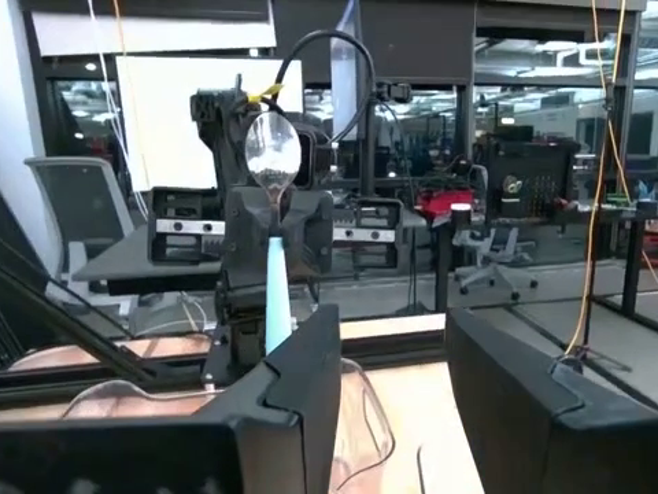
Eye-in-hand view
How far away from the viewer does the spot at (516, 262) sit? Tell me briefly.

Around 3.46 m.

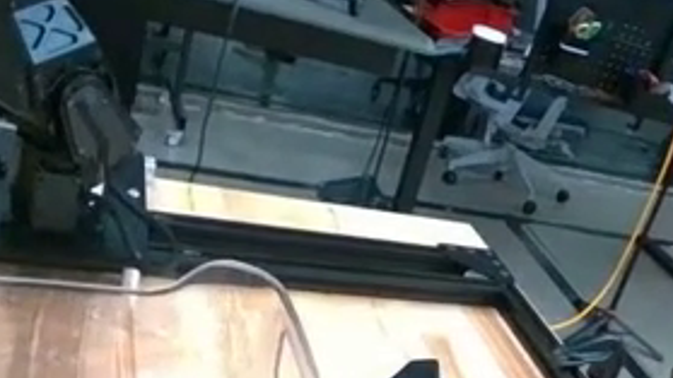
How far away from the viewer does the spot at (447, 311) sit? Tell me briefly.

Around 0.67 m.

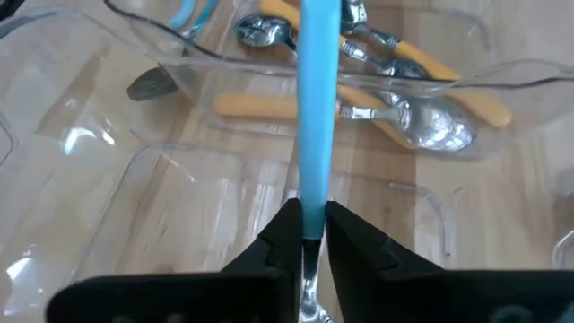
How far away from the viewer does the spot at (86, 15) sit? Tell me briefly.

Around 0.28 m.

